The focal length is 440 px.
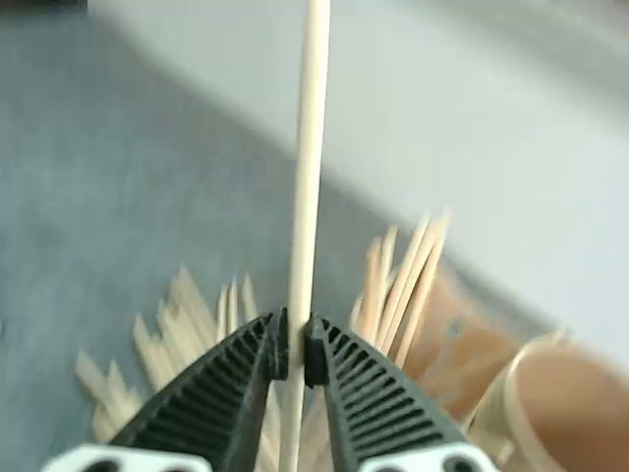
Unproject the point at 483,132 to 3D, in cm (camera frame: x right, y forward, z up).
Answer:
(15.6, 44.3, 10.4)

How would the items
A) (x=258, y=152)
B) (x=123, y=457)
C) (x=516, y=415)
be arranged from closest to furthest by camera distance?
(x=123, y=457) < (x=516, y=415) < (x=258, y=152)

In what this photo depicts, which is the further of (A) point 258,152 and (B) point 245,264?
(A) point 258,152

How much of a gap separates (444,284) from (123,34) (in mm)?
617

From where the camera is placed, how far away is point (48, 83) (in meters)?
0.519

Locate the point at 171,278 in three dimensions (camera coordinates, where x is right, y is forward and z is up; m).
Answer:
(-0.133, 0.383, -0.036)

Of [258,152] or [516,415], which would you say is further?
[258,152]

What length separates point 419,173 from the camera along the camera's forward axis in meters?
0.500

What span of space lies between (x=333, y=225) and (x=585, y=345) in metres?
0.305

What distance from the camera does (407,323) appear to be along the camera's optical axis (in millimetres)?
275

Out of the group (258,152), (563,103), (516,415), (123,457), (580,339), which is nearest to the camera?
(123,457)

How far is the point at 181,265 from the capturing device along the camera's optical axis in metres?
0.396

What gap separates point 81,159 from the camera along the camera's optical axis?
44.8 cm

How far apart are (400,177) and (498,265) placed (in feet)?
0.488

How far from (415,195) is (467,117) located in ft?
0.350

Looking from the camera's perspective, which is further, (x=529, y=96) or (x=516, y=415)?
(x=529, y=96)

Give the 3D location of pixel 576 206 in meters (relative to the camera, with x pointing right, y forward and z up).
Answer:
(0.241, 0.428, 0.028)

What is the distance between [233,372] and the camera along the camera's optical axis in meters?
0.097

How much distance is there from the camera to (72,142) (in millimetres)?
463

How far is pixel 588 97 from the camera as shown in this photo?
14.98 inches

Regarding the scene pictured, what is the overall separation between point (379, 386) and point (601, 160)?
15.62 inches

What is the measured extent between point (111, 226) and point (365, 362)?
0.364 m

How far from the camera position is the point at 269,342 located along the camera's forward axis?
0.112m
